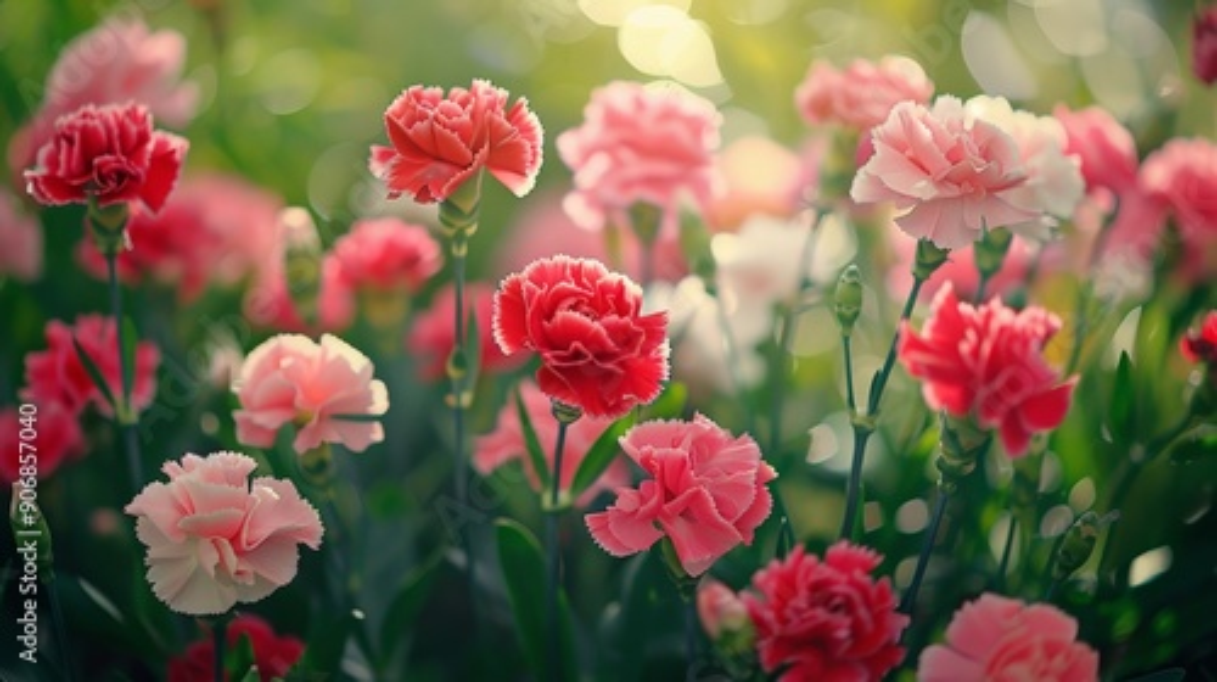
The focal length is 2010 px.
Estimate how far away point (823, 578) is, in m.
0.65
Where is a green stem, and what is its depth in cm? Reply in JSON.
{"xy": [125, 378], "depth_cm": 74.1}
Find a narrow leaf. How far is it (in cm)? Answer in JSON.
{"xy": [531, 442], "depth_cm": 73.5}
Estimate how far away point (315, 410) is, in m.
0.70
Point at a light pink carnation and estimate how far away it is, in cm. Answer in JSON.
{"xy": [220, 532], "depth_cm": 64.0}
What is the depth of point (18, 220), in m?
0.96
